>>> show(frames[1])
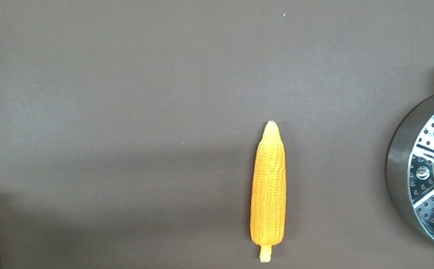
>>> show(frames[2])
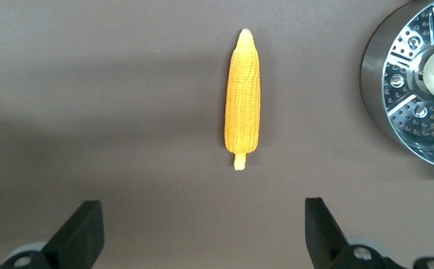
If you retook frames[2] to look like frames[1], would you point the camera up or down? Up
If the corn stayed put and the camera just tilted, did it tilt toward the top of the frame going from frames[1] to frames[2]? No
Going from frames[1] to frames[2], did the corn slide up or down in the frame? Up
